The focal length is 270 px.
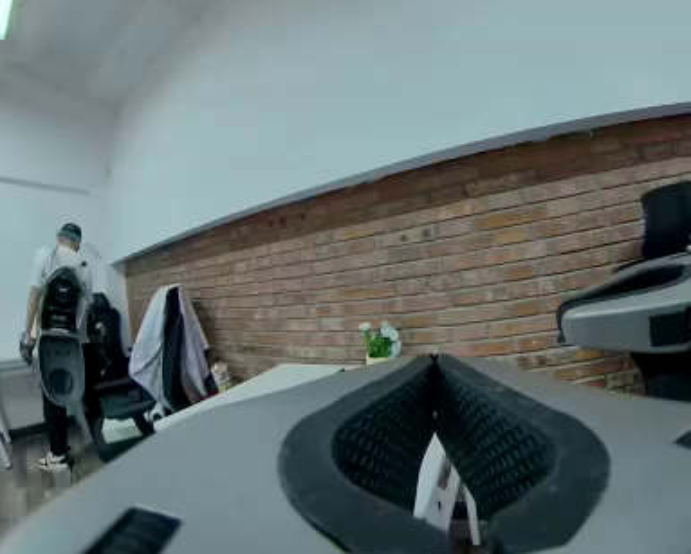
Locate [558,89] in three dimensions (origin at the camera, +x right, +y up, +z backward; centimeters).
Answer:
(57.5, 52.1, -48.4)

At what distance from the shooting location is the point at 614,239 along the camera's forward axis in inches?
22.11

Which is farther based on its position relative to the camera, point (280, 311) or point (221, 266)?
point (221, 266)

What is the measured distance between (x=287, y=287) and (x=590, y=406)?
128.6 centimetres

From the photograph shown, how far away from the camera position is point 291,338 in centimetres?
131.3

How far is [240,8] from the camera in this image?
1260mm

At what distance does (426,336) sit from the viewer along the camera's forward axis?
0.95 metres

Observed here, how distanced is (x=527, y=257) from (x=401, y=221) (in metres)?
0.46

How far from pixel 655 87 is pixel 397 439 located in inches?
40.23

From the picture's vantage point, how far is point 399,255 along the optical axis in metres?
0.97

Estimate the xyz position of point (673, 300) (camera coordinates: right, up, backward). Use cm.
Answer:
(16.2, -2.3, -7.7)

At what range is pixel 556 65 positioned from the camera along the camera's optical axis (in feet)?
1.53

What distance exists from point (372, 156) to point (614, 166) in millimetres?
812

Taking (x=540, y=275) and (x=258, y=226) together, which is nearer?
(x=540, y=275)

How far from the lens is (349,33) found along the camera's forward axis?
837mm

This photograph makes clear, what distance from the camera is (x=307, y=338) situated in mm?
1256

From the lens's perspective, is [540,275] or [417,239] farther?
[417,239]
